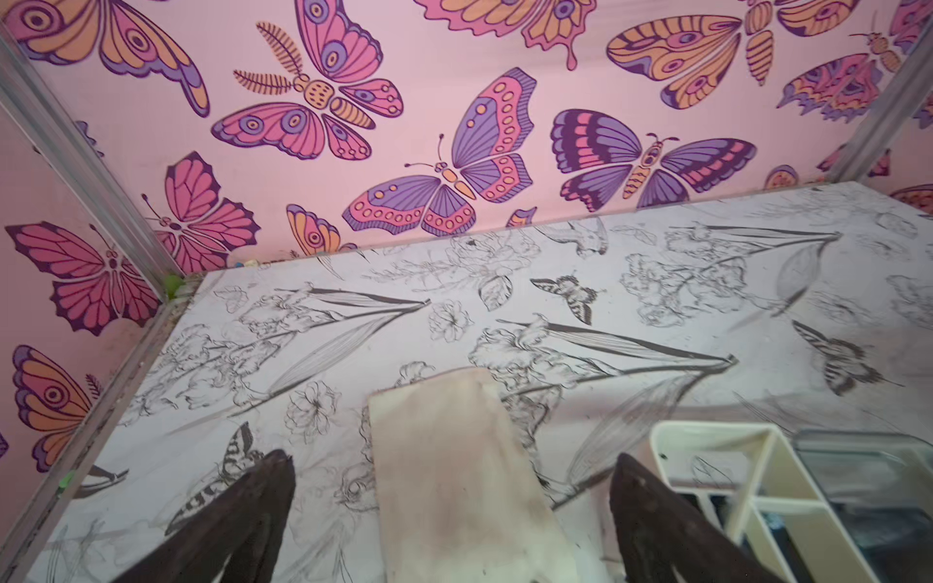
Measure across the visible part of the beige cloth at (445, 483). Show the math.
Physical size ≈ 13.1 cm
Edge pixels: (376, 491), (535, 474)
Apparent size = √((535 - 376)² + (491 - 474)²) = 160 px
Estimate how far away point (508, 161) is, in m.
0.510
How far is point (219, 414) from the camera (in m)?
0.335
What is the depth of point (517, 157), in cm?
51.0
